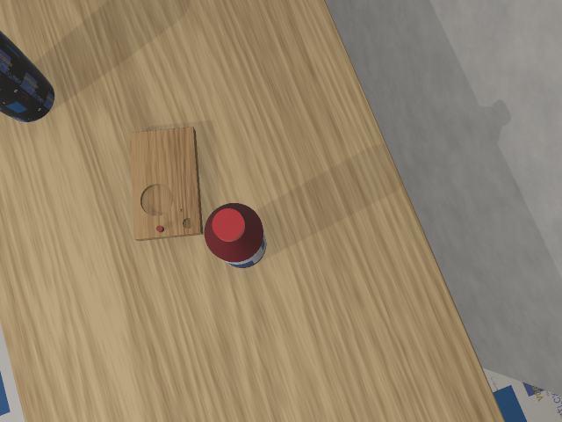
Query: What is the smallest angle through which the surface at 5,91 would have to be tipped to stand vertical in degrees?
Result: 1 degree
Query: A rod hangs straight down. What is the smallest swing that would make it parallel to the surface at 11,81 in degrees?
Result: 1 degree
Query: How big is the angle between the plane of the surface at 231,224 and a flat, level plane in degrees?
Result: 0 degrees
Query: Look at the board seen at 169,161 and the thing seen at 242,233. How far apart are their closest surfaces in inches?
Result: 0.9in
